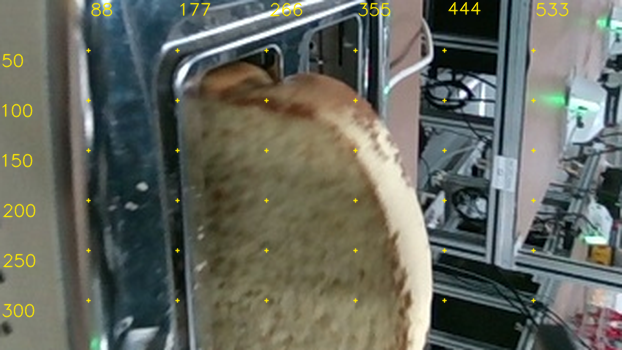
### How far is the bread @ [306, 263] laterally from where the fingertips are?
For the bread @ [306, 263]: 13 millimeters to the left.

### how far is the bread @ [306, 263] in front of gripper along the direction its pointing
Looks like 21 millimeters.

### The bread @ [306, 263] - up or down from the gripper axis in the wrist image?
It's up.

